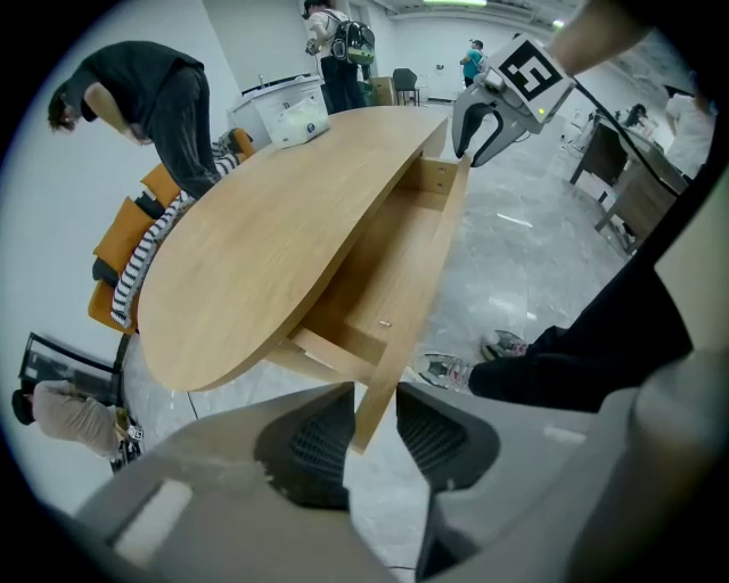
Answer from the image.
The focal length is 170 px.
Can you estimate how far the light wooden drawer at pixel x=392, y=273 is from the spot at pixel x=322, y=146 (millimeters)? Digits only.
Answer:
294
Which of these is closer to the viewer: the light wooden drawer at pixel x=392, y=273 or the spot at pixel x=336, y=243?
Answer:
spot at pixel x=336, y=243
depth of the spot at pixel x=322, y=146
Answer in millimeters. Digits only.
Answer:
260
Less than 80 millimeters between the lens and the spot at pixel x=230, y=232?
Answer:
no
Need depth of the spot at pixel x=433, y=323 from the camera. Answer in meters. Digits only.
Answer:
0.528
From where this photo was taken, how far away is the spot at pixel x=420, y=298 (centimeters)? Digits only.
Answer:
11.8
